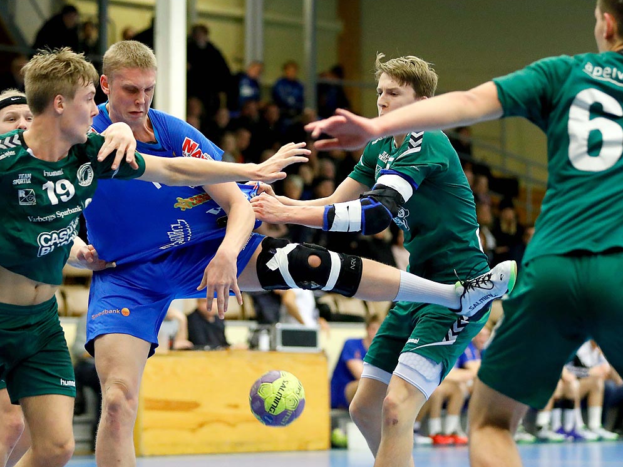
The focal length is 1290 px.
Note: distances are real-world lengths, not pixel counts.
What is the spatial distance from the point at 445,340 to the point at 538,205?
831 inches

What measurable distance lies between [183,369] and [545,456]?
396 centimetres

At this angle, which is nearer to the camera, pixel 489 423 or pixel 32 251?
pixel 489 423

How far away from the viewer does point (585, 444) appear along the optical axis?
1654cm

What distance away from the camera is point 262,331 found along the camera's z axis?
14.4 metres

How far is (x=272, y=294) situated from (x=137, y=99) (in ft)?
33.7

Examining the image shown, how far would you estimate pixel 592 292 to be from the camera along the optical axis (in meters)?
3.90

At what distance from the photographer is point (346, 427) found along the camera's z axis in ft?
50.0

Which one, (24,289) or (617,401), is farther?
(617,401)

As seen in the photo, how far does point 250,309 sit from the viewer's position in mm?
16063

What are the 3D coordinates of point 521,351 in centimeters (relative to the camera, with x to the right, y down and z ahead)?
(64, 36, 399)

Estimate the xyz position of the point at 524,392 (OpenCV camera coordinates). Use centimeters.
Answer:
(65, 49, 401)

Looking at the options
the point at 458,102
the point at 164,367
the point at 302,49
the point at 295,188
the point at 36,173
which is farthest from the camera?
the point at 302,49

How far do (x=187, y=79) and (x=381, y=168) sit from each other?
14.0 m

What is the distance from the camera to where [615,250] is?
3.95 meters

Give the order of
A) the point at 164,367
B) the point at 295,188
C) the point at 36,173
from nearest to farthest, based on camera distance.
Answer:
1. the point at 36,173
2. the point at 164,367
3. the point at 295,188

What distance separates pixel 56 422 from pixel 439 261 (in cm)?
204

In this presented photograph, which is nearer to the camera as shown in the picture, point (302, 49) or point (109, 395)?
point (109, 395)

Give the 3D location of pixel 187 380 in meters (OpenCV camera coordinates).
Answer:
(-1.29, 1.53, 13.35)

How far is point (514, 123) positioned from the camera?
27581 mm

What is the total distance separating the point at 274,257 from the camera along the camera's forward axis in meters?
6.04

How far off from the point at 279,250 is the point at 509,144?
2217cm

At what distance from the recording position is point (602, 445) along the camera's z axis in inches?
643
